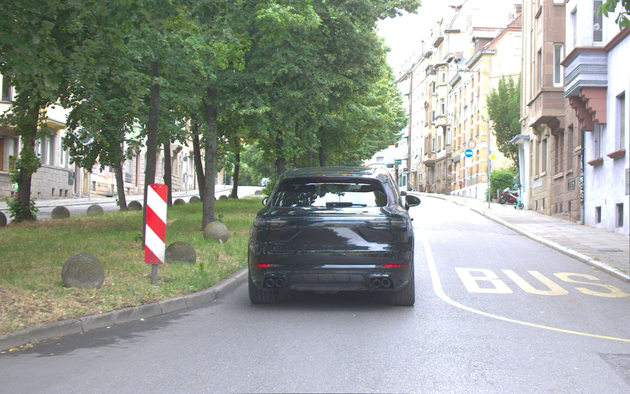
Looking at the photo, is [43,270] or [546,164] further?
[546,164]

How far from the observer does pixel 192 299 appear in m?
13.3

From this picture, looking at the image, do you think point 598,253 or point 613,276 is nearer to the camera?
point 613,276

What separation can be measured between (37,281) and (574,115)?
32.2 m

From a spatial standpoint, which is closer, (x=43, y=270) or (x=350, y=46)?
(x=43, y=270)

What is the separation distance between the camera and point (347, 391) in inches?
321

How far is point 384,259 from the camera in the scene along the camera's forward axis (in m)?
12.1

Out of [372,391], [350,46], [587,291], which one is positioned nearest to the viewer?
[372,391]

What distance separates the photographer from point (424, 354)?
996cm

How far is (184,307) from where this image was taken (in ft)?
42.5

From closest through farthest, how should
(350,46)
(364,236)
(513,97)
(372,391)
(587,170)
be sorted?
(372,391), (364,236), (350,46), (587,170), (513,97)

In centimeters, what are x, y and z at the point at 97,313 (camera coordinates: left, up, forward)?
(222, -123, 1157)

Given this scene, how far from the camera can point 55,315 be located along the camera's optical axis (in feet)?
36.8

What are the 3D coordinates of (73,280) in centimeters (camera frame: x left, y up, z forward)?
(270, -99, 1271)

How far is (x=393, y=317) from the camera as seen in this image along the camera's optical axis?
12.5 m

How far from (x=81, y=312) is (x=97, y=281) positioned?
1.34m

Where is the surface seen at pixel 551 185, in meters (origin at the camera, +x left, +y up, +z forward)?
(-10.57, 0.33, 49.88)

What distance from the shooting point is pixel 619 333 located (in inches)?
458

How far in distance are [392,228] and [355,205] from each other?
1.57ft

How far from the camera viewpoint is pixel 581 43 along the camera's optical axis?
3590cm

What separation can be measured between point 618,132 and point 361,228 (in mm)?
22909

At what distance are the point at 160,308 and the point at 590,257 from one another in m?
11.9

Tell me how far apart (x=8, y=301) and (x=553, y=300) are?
6944mm
